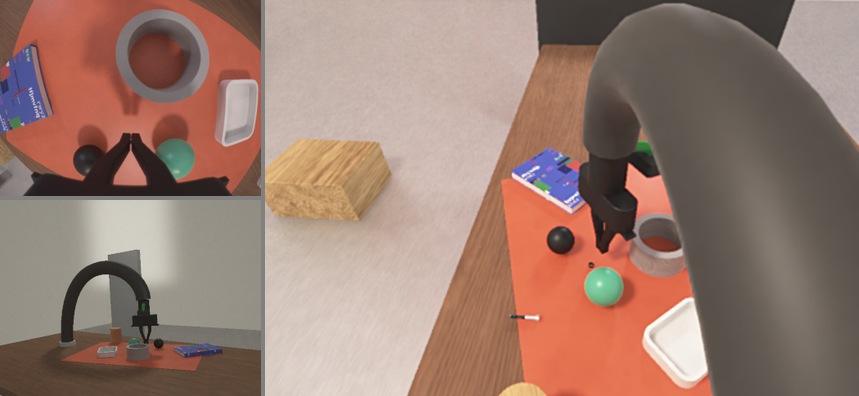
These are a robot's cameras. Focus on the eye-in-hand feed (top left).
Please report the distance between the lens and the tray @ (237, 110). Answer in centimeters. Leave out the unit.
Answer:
16.8
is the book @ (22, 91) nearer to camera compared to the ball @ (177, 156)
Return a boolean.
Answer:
false
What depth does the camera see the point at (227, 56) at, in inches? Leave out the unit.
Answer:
6.3
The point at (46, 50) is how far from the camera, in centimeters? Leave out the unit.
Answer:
16.4
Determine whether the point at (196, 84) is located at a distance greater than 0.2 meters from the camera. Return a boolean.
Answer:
false
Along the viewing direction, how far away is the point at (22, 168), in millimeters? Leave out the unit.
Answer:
1035
